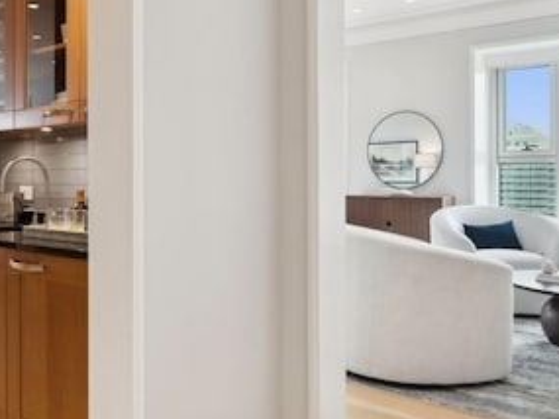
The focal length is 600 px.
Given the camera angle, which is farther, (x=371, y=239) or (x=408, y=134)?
(x=408, y=134)

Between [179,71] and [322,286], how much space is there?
37.1 inches

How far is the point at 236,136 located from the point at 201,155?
0.67 feet

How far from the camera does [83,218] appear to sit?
2806 millimetres

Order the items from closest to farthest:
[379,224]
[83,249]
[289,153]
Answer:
1. [83,249]
2. [289,153]
3. [379,224]

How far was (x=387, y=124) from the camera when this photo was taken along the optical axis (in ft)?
22.0

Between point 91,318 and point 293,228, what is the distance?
846 millimetres

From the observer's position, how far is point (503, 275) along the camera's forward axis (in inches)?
133

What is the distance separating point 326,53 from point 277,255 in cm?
77

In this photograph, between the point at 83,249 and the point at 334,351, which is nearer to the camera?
the point at 83,249

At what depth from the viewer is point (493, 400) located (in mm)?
3184

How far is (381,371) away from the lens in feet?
11.1

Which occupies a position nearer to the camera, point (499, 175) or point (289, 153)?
point (289, 153)

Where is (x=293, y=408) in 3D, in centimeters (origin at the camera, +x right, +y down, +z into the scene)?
(4, 74, 231)

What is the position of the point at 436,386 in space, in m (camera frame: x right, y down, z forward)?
(0.81, 0.93, 3.35)

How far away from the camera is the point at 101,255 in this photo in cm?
170

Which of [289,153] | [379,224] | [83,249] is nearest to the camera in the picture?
[83,249]

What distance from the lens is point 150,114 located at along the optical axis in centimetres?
170

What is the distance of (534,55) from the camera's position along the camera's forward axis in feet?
20.1

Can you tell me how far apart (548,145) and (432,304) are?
140 inches

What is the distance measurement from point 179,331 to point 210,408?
0.31m

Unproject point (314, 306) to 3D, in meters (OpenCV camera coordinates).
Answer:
(0.12, 0.35, 2.23)

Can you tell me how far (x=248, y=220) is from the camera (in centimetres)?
212
